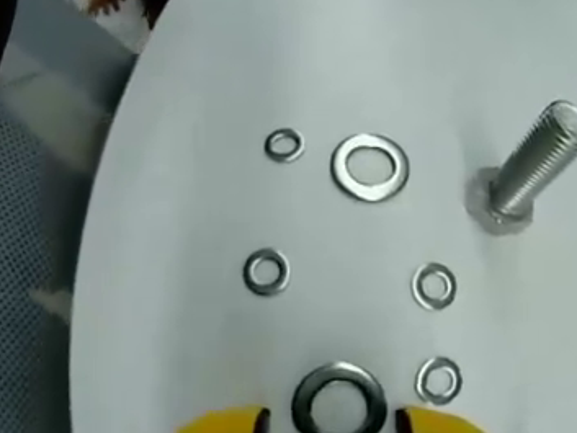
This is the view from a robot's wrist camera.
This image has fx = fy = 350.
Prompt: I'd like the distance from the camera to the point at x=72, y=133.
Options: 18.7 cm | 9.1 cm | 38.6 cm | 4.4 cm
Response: 18.7 cm

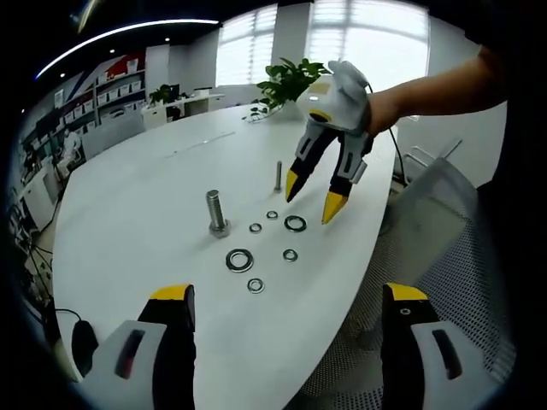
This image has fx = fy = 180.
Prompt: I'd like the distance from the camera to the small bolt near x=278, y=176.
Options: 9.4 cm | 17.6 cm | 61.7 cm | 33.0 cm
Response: 33.0 cm

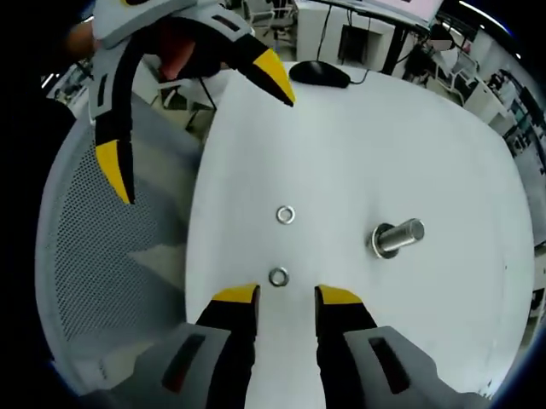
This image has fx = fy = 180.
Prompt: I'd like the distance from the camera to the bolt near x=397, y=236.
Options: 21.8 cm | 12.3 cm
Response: 12.3 cm

